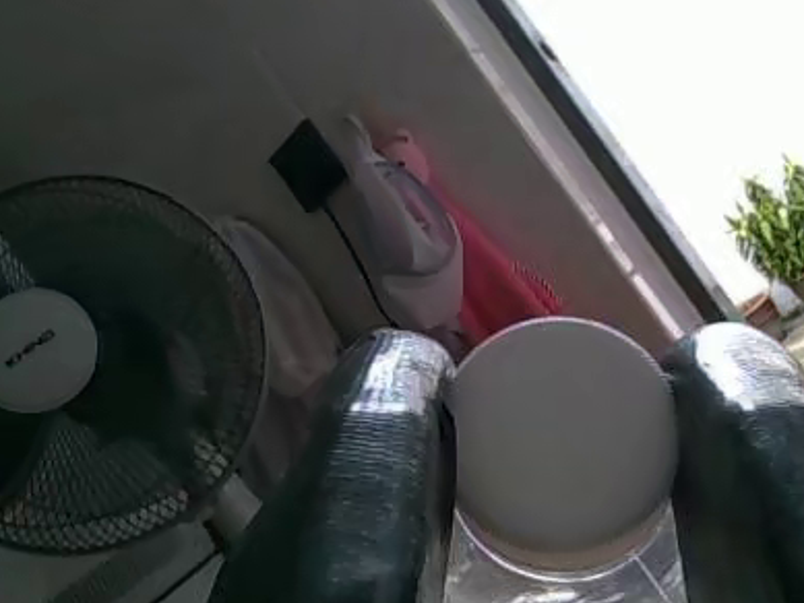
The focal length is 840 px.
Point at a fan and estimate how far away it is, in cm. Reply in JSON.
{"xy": [40, 364], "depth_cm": 67.7}
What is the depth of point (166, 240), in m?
0.795
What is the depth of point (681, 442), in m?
0.092
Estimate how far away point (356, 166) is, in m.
0.944
